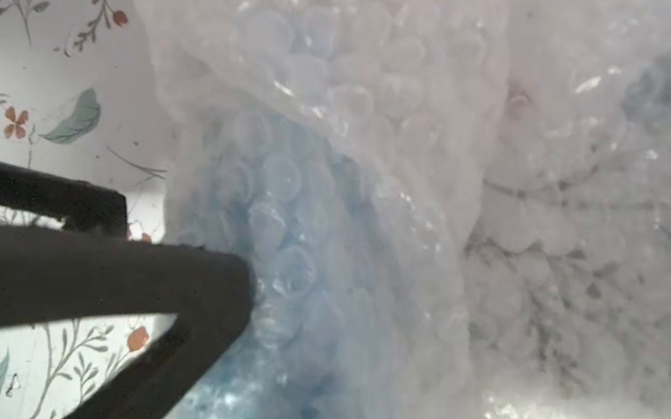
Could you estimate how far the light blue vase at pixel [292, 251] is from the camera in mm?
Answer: 99
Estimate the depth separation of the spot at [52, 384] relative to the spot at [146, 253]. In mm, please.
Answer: 106
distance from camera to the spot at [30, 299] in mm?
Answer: 62
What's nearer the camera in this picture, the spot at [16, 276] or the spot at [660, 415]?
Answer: spot at [16, 276]
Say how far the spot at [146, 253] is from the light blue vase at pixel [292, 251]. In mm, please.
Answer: 30
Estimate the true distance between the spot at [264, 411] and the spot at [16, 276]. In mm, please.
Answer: 54
